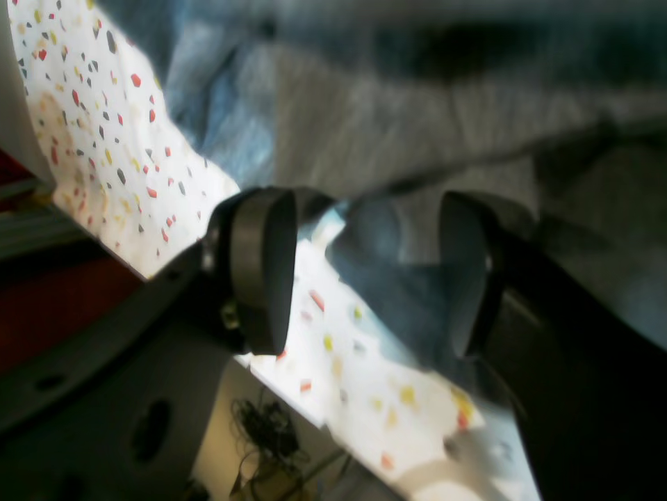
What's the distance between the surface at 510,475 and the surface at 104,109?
around 35.5cm

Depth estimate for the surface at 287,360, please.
around 23.5cm

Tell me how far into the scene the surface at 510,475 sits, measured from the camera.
around 14.8cm

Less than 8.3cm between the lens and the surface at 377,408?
no

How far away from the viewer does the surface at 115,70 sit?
around 27.1cm

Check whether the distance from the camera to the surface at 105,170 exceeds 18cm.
yes

